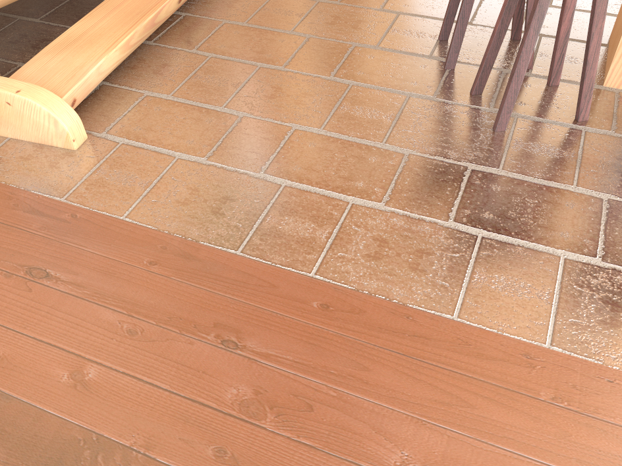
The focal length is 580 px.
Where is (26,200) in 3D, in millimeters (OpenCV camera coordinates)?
(-1176, -135, 2432)

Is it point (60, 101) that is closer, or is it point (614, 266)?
point (614, 266)

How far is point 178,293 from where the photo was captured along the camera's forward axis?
6.76 ft

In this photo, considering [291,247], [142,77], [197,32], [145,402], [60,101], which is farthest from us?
[197,32]

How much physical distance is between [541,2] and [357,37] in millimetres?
1227

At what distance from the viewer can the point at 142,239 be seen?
2.25 meters

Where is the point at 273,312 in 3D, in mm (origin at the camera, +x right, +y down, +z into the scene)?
(-127, 272, 1989)

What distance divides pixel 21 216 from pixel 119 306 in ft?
2.25

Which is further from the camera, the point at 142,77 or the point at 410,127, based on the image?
the point at 142,77

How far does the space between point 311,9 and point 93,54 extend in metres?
1.36

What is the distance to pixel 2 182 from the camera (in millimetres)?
2516

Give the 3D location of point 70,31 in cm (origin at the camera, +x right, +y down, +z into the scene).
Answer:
(-124, -104, 303)

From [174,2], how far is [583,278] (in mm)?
2610

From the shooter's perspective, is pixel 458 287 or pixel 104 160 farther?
pixel 104 160

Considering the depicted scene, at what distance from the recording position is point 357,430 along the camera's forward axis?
169 cm

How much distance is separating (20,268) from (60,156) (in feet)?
2.18

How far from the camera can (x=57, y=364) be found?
1.88 metres

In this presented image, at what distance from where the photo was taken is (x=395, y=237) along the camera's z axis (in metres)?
2.21

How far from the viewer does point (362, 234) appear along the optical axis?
2.23 metres

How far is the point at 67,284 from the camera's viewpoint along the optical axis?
2.11 meters

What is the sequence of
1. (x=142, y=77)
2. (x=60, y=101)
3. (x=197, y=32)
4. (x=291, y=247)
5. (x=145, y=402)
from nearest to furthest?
(x=145, y=402) < (x=291, y=247) < (x=60, y=101) < (x=142, y=77) < (x=197, y=32)

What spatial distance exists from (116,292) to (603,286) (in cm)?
170

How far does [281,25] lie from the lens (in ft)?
11.2
